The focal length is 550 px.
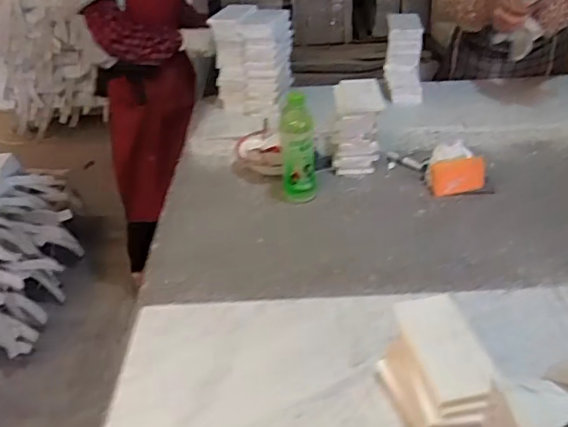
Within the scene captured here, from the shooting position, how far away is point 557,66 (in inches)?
63.16

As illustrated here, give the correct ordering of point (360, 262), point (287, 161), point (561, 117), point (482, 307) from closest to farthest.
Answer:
point (482, 307)
point (360, 262)
point (287, 161)
point (561, 117)

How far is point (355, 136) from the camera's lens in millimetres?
1129

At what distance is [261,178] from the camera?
117.7cm

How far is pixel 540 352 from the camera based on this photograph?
0.750m

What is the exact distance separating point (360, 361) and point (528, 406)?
0.977 ft

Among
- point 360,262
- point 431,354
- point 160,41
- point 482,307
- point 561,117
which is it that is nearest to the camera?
point 431,354

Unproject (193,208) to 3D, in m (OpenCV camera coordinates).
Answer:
(-0.178, -0.009, 1.088)

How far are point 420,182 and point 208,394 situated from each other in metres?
0.640

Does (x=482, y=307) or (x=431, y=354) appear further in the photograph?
(x=482, y=307)

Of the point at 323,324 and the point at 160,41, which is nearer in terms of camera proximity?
the point at 323,324

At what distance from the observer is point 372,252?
0.944 meters

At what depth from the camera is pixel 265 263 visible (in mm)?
919

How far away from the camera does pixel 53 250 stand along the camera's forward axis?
2119 millimetres

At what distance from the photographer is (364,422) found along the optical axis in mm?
643

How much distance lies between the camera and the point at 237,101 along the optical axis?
1.412 m

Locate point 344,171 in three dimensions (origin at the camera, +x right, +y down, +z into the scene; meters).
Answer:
(0.127, -0.089, 1.171)

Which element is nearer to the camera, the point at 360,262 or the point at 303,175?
the point at 360,262

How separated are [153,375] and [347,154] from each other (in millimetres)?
622

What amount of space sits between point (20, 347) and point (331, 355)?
4.564ft

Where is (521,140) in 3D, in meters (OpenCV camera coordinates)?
(0.550, -0.169, 1.283)

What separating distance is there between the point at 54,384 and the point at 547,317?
1.523m

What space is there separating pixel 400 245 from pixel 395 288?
0.125 metres
